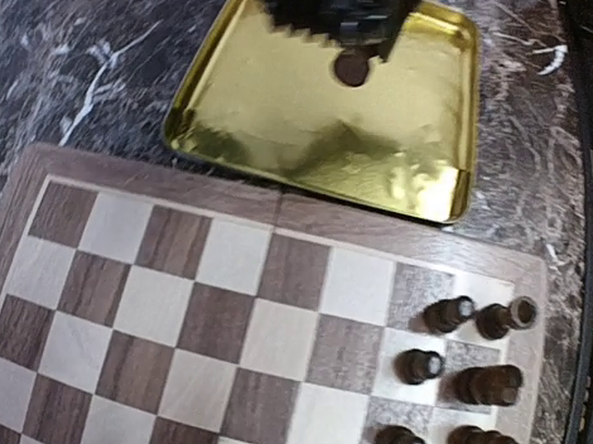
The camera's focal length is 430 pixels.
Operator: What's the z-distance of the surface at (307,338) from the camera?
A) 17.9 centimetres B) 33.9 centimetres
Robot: A
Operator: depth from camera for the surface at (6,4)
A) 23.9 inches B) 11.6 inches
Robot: B
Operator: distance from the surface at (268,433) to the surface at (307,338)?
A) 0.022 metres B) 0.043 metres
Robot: B
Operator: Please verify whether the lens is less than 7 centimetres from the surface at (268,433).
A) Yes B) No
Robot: B
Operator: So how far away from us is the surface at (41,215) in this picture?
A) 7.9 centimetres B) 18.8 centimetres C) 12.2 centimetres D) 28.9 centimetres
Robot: B
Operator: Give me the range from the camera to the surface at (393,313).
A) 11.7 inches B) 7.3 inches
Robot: B
